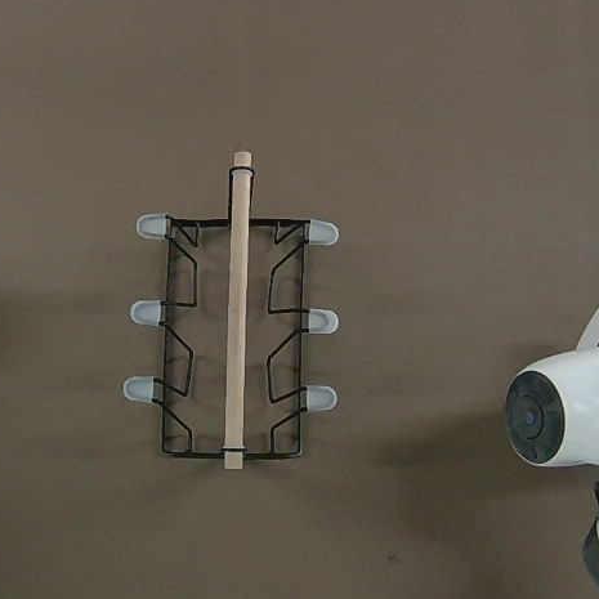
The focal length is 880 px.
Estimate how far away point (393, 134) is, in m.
0.880
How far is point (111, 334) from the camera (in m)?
0.857
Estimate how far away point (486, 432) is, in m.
0.847
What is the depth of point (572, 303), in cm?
85.9
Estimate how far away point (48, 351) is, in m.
0.854
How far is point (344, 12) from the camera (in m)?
0.894
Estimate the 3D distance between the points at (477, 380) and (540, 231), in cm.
16.3
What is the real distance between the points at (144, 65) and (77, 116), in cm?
8.5
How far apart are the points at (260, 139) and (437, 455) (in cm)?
35.5
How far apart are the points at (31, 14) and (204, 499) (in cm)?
51.4
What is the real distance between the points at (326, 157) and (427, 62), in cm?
14.1
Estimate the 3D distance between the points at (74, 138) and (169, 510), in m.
0.379
